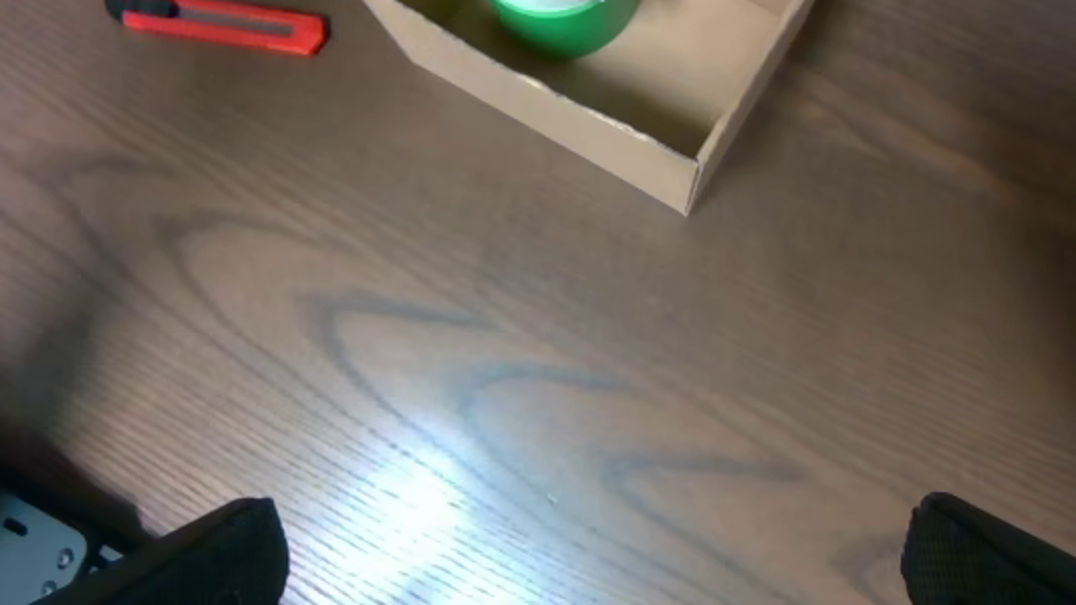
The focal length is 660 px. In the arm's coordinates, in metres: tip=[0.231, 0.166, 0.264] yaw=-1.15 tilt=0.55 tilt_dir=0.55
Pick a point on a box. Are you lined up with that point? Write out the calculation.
Box: at (643, 105)
Spot straight below the gripper: (631, 424)
Offset right in the picture: about 0.008 m
Offset up in the picture: about 0.183 m
Picture right, in the arm's axes = (cos(yaw), sin(yaw)) = (cos(-1.15), sin(-1.15)) = (0.408, -0.913)
Picture up, in the arm's axes = (-sin(yaw), cos(yaw)) = (0.913, 0.408)
Move = offset right * picture right + offset up * picture up = 0.008 * (0.408, -0.913) + 0.183 * (0.913, 0.408) = (0.170, 0.067) m
Goal = tip + move = (0.231, 0.166) + (0.170, 0.067) = (0.401, 0.233) m
Length of the move = sqrt(0.170^2 + 0.067^2) = 0.183 m
Lined up (within 0.02 m)? 0.183 >= 0.02, so no
